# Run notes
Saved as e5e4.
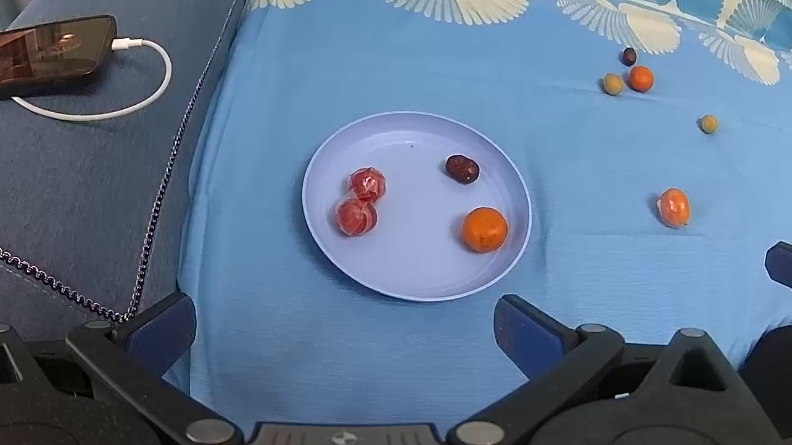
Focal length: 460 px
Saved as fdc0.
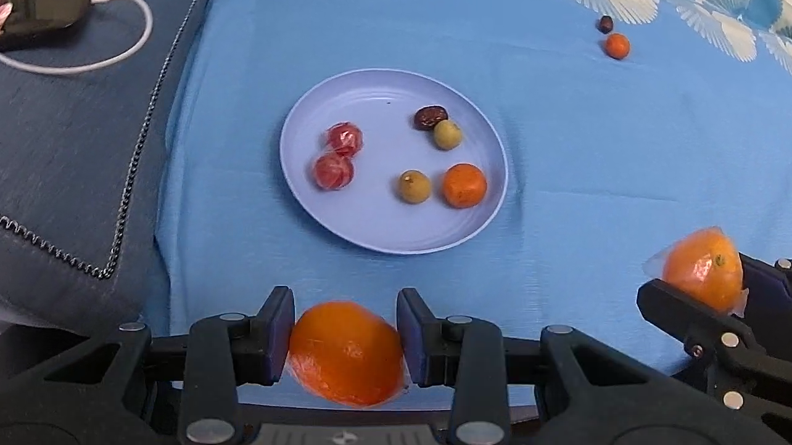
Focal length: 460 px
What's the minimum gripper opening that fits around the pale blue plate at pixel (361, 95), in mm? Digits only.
197
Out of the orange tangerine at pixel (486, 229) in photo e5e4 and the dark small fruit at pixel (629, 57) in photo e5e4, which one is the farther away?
dark small fruit
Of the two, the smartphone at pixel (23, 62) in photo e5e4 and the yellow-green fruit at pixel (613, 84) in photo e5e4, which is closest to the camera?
smartphone
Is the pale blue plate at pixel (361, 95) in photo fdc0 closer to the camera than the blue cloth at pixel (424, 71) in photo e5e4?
Yes.
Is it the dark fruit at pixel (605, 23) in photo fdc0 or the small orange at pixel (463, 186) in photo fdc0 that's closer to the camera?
small orange
